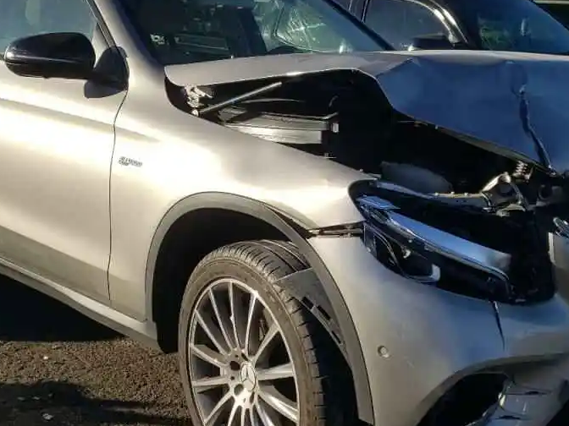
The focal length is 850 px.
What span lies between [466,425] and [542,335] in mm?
336

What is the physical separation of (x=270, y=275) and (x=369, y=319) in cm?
40

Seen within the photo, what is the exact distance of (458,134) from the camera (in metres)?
2.67

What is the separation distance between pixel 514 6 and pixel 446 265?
5553 millimetres

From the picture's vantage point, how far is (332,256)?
2.50 m

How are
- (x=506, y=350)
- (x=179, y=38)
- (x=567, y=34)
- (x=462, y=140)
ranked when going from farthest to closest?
1. (x=567, y=34)
2. (x=179, y=38)
3. (x=462, y=140)
4. (x=506, y=350)

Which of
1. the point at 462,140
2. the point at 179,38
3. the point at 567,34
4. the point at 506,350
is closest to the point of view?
the point at 506,350

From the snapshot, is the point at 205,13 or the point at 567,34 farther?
the point at 567,34

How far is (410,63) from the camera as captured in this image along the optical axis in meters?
2.86

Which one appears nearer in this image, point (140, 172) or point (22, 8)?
point (140, 172)

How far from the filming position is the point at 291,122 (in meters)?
2.92

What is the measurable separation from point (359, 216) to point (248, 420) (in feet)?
2.90

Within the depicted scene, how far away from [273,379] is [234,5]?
205cm

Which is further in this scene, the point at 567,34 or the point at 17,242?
the point at 567,34

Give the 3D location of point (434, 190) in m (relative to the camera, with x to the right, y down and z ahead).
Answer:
(0.48, -0.07, 2.71)

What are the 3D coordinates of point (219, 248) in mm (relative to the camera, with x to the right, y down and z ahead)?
(-222, 123, 2921)

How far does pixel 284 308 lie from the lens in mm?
2606

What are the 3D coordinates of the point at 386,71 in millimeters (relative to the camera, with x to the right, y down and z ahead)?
(337, -469, 2768)

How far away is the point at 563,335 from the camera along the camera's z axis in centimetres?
240

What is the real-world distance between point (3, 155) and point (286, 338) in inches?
73.2

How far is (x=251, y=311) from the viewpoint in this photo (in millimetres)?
2792

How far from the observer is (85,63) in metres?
3.37

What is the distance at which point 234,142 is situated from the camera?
2.94 m
